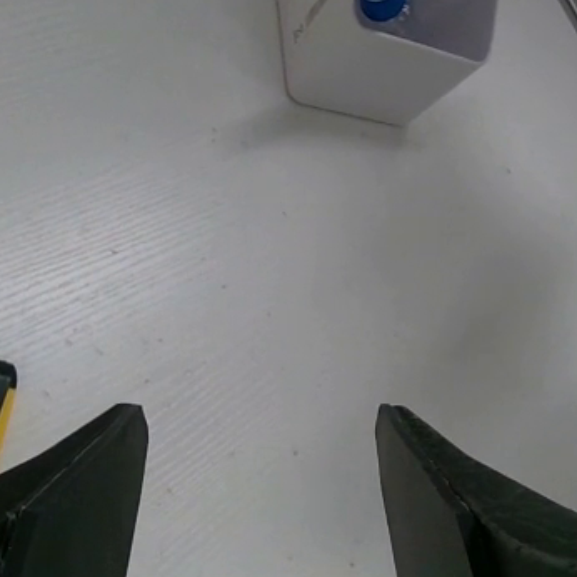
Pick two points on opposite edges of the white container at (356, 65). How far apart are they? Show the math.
Actual span ≈ 12.2 cm
Edge pixels: (280, 30), (492, 30)
Span in pixels = 492 − 280 = 212 px
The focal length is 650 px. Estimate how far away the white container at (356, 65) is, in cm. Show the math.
Distance = focal length × actual span ÷ span in pixels = 650 × 12.2 ÷ 212 = 37.4 cm
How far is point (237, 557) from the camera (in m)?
0.30
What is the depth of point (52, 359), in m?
0.28
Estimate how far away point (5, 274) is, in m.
0.28
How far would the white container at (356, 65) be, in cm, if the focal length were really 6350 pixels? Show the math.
Distance = focal length × actual span ÷ span in pixels = 6350 × 12.2 ÷ 212 = 365.4 cm
